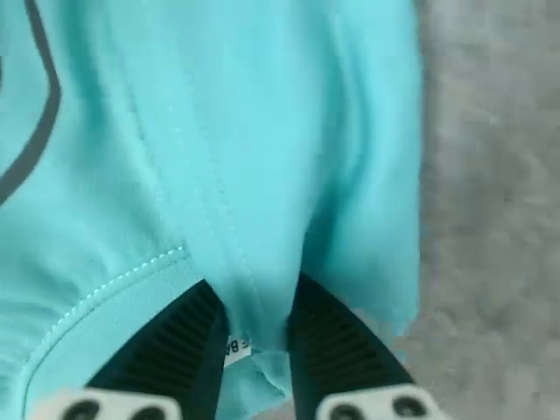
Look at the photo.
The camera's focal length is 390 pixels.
How far off is pixel <450, 164> from whoever took this picture? In millimeters, please. A rough figure will do. Return JSON.
Answer:
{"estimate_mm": 116}
Work out whether pixel <137, 230> or pixel <544, 100> is the more distant one. Return JSON.
Answer:
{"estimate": "pixel <137, 230>"}
Where along the depth axis is pixel <491, 108>, counting from the camera? In millimeters, please. A rough figure will do. Return JSON.
Answer:
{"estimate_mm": 110}
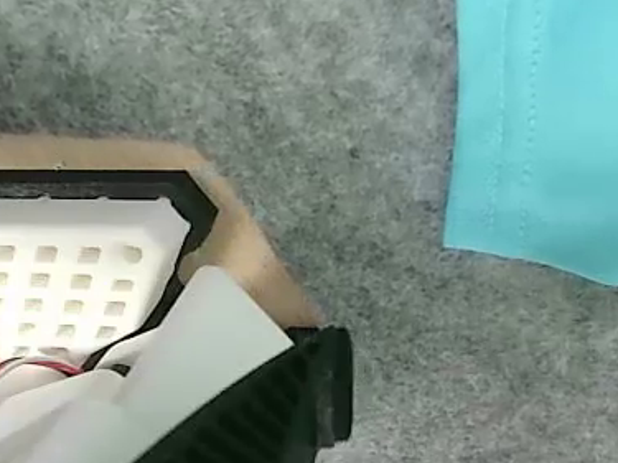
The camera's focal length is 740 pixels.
How far off is pixel <388, 452> from whoever took this picture? In millimeters, please. A rough figure will do. Return JSON.
Answer:
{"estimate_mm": 215}
Where along the depth axis is pixel <30, 129>, counting from the camera? In millimeters, please. A rough figure will do. Return JSON.
Answer:
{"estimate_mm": 188}
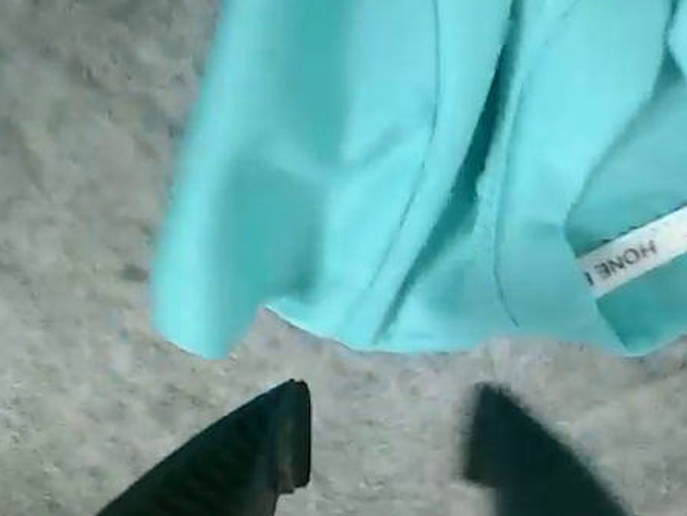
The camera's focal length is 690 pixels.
How far off is pixel <99, 431> from whoever took this picture? In millimeters, please. A rough figure will do. Return JSON.
Answer:
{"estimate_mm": 210}
Where along the depth axis is pixel <277, 326>, counting from the camera? In millimeters, please. A rough figure will do. Return JSON.
Answer:
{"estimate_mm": 182}
